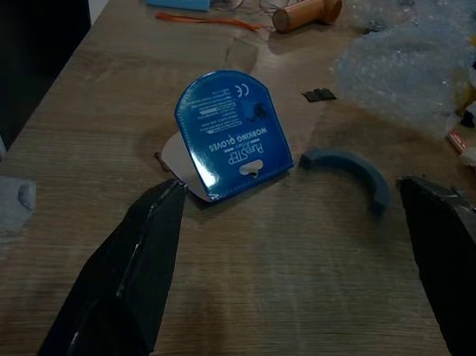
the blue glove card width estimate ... 8.5 centimetres.
